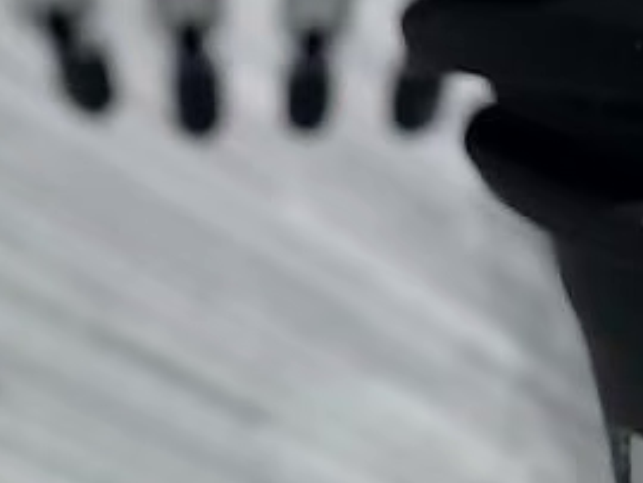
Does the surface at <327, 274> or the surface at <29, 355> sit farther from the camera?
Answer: Farther: the surface at <327, 274>
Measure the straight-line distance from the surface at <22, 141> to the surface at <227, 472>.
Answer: Straight line: 0.23 m.
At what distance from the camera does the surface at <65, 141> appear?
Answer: I'd estimate 0.47 m.
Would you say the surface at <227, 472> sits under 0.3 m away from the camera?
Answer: No
